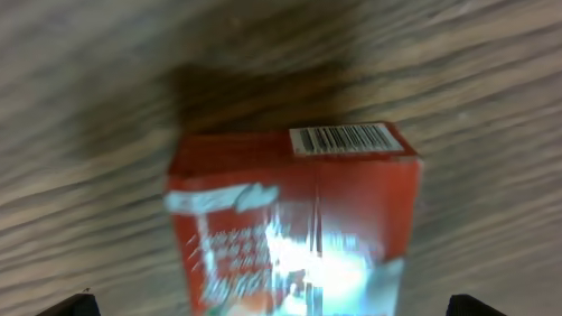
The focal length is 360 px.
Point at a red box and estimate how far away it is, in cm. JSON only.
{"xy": [290, 200], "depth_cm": 9.9}
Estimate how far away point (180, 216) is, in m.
0.100
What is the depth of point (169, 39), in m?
0.110
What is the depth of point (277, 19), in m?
0.109
